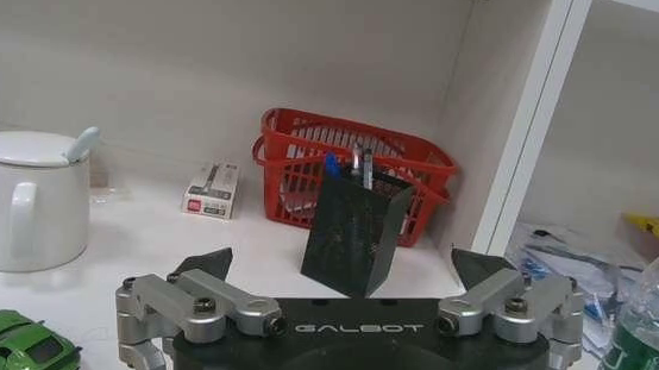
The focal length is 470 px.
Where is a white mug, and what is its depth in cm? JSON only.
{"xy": [29, 206], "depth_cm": 32.5}
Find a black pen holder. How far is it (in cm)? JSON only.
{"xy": [358, 219], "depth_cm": 41.9}
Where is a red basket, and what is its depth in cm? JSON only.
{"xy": [287, 168], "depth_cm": 52.8}
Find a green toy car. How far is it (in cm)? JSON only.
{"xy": [7, 346], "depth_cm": 25.9}
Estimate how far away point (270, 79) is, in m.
0.66
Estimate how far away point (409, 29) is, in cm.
65.2
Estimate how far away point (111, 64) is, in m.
0.66
